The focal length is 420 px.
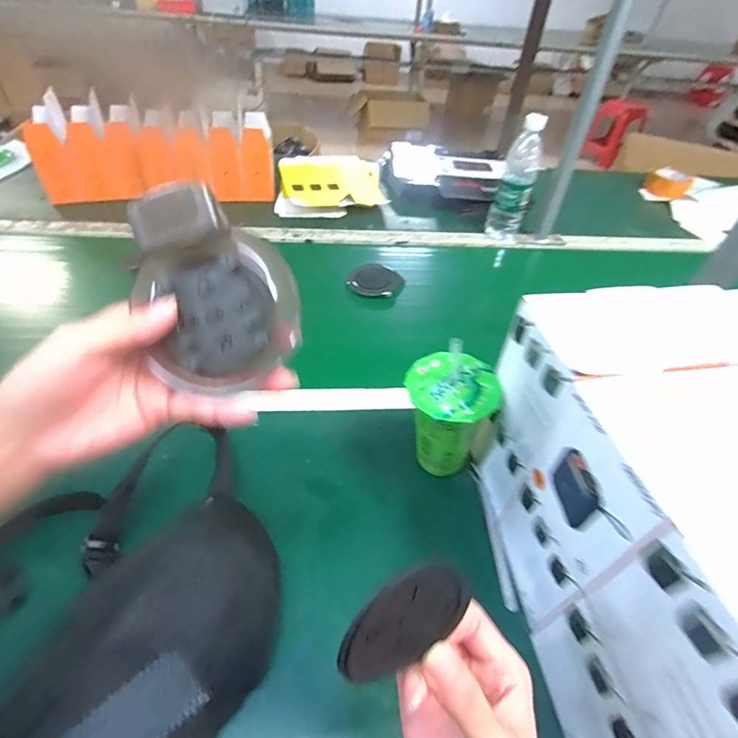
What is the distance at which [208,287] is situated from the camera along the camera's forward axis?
0.22m

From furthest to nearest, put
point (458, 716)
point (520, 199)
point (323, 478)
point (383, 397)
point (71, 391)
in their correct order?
1. point (520, 199)
2. point (383, 397)
3. point (323, 478)
4. point (71, 391)
5. point (458, 716)

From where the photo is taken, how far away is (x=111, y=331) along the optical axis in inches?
8.00

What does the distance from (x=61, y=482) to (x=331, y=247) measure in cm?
57.6

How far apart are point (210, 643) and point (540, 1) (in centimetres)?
259.2

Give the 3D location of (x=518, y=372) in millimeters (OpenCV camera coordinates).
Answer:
(129, 3, 370)

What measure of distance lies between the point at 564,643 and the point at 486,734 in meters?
0.18

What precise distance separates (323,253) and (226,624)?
0.62 m

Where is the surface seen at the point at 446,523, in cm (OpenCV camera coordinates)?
(7.9, 15.6, 43.2)

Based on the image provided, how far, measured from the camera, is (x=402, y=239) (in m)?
0.84

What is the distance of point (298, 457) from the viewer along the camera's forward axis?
47.6 centimetres

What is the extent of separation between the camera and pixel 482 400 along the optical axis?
1.276ft

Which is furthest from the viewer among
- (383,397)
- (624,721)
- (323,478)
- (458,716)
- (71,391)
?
(383,397)

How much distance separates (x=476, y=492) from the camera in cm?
45.7

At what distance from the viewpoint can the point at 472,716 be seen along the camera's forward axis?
0.18m

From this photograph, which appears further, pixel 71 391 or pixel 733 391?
pixel 733 391

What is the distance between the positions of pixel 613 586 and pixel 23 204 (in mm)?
1099

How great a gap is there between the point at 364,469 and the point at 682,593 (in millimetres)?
307

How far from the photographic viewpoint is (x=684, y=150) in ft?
4.67

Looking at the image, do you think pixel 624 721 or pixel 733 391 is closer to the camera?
pixel 624 721

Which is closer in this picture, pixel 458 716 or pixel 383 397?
pixel 458 716

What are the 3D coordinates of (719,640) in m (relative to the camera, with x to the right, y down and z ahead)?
(0.160, 0.124, 0.196)

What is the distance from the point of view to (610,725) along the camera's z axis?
27.2cm
